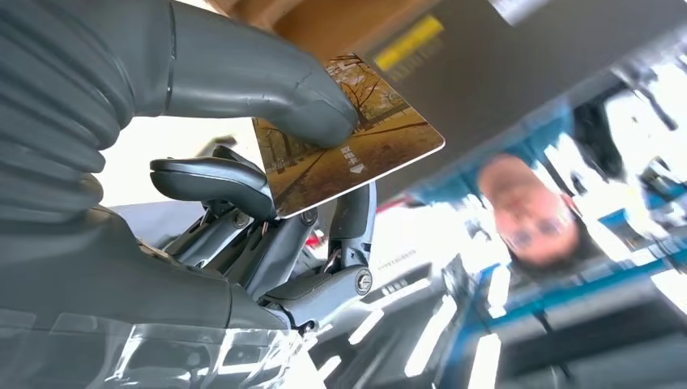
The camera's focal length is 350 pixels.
What is the Euclidean distance between the spot at 455,157 and the spot at 398,61 in centimeters? about 13.0 cm
Tell which is farther away: the spot at 398,61 or the spot at 128,194. the spot at 128,194
Distance from camera to the spot at 618,41: does it exceed 20 cm? Yes or no? yes
For this image, determine the depth of the spot at 402,88. [centimeters] about 37.4 cm
Compute the depth of the spot at 416,96 in camera coordinates. [centimeters] about 36.4 cm
Compute the norm of the vector from the spot at 402,88 to the spot at 508,69. [centimeters] about 10.4 cm
Is the spot at 455,157 more distant from the camera than 20 cm? Yes or no? yes
